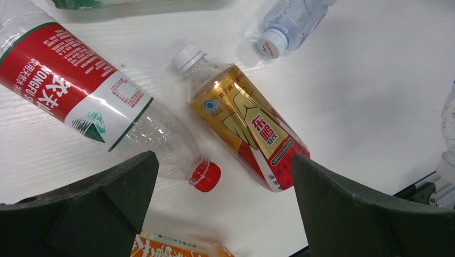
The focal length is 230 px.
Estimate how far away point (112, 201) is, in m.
0.093
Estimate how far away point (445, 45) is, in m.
0.490
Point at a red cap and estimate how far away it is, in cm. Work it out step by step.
Pixel: (206, 176)
Endpoints: (197, 189), (214, 163)
Size in the image = √((214 - 197)² + (189 - 163)²) = 31 px
Real size ≈ 3.1 cm
Distance from the camera = focal length · real size / size in the image = 230 · 3.1 / 31 = 23.0 cm
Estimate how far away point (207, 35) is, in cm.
27.2
